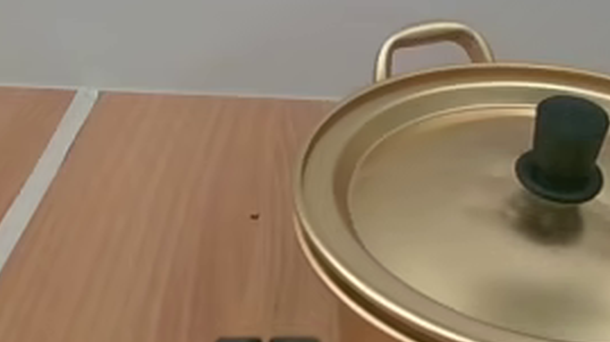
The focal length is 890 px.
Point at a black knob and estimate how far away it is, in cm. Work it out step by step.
Position in the image: (561, 171)
Edge pixels: (555, 202), (568, 97)
Apparent size = √((568 − 555)² + (202 − 97)²) = 106 px
Real size ≈ 3.3 cm
Depth = focal length × real size / apparent size = 890 × 3.3 / 106 = 27.7 cm
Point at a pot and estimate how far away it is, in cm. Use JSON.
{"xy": [570, 266], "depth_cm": 25.2}
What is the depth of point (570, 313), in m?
0.236
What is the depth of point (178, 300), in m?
0.347
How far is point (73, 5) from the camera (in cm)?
46.9
